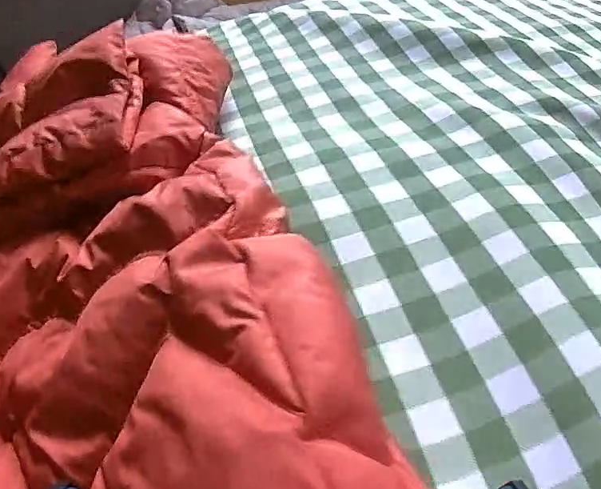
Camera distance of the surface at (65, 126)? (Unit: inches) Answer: 8.4 inches
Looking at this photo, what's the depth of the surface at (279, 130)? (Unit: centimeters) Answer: 27.9 centimeters
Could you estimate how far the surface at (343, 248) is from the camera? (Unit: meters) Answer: 0.194 meters
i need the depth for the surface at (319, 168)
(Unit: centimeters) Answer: 24.0 centimeters
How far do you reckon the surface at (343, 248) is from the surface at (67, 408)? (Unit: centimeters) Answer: 11.8 centimeters
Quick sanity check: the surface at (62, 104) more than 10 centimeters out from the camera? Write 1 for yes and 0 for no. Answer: 1
